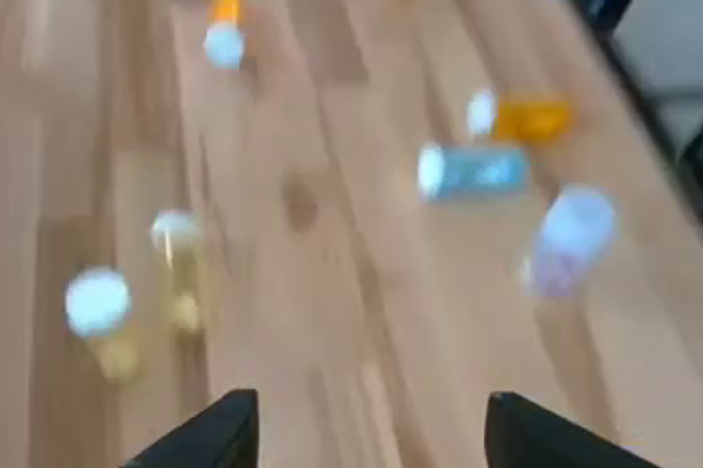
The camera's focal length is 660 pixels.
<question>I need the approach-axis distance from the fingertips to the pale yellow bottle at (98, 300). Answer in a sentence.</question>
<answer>Projected onto the approach axis, the distance from the fingertips to the pale yellow bottle at (98, 300) comes to 16.7 cm.</answer>
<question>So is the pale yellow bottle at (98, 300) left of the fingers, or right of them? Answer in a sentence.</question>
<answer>Relative to the end effector, the pale yellow bottle at (98, 300) falls on the left.</answer>
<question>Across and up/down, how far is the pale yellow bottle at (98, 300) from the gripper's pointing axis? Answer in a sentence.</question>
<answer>To center the pale yellow bottle at (98, 300) on the tool axis, the gripper moves 10.7 cm left and 3.6 cm down.</answer>
